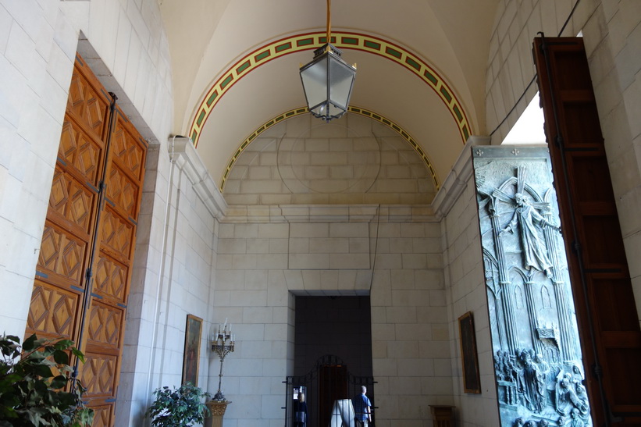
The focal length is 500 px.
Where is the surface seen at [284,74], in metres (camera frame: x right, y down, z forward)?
(-0.69, -2.66, 9.63)

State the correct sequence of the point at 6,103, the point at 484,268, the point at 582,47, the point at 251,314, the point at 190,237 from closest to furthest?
the point at 6,103, the point at 582,47, the point at 484,268, the point at 190,237, the point at 251,314

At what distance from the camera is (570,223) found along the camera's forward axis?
4.18 meters

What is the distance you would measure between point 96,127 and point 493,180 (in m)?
5.25

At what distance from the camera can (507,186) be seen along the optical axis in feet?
23.4

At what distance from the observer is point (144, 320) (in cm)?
632

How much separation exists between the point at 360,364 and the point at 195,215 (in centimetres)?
700

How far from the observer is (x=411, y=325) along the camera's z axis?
380 inches

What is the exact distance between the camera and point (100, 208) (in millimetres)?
5504

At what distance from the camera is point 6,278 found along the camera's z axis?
3.59m

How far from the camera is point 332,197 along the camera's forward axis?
34.7ft

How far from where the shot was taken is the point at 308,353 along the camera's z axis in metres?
13.6

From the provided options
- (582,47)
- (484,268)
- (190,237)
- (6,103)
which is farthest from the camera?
(190,237)

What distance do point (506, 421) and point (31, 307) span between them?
215 inches

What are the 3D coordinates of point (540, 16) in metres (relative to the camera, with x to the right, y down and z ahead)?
(2.53, -2.26, 5.77)

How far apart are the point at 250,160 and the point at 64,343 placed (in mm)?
8338

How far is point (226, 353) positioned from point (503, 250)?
16.8 ft

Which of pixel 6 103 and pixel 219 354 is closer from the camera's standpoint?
pixel 6 103

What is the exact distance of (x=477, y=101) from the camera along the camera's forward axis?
7738 mm

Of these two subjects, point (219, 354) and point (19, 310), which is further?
point (219, 354)

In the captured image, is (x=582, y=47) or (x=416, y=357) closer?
(x=582, y=47)

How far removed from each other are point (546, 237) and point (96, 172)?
228 inches

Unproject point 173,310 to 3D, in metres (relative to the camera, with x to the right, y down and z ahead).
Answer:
(-2.11, 1.39, 7.22)
